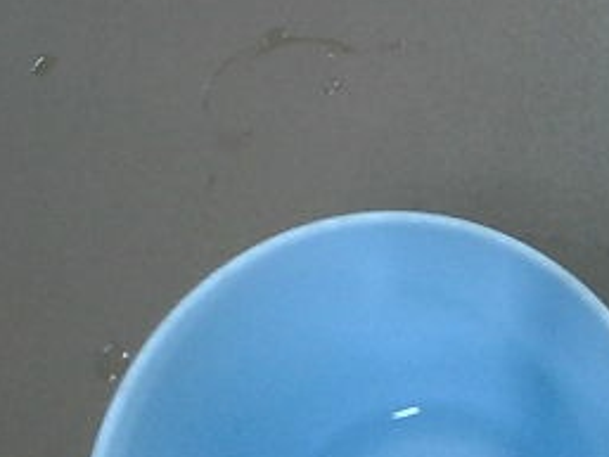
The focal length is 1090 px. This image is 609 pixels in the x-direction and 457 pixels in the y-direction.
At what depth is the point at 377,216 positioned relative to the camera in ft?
0.51

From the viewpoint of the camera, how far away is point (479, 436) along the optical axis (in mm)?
210

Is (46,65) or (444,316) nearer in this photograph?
(444,316)

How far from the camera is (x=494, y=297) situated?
0.17 m

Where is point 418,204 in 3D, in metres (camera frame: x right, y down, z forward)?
(0.026, -0.005, 0.247)

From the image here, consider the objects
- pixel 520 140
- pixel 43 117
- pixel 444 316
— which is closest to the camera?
pixel 444 316

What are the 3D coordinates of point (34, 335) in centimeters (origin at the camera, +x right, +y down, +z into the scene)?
(-6.0, 2.3, 25.4)

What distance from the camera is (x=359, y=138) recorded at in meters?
0.26

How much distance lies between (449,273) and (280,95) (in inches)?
4.43

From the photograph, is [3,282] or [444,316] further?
[3,282]

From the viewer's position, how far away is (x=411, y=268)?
6.51 inches

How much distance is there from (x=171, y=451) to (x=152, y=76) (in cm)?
13.4

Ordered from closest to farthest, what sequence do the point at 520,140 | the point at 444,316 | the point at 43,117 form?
the point at 444,316, the point at 520,140, the point at 43,117

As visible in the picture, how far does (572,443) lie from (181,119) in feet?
0.42

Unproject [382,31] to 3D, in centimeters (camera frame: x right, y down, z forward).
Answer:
(1.9, -4.9, 26.8)

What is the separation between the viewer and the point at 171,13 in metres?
0.28

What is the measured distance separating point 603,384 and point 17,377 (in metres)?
0.14

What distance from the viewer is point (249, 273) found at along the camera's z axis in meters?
0.16

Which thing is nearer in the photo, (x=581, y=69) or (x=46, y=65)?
(x=581, y=69)

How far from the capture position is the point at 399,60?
10.38 inches

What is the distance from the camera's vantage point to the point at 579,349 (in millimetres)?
164

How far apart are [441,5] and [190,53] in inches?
2.56

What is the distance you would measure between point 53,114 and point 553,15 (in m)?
0.13
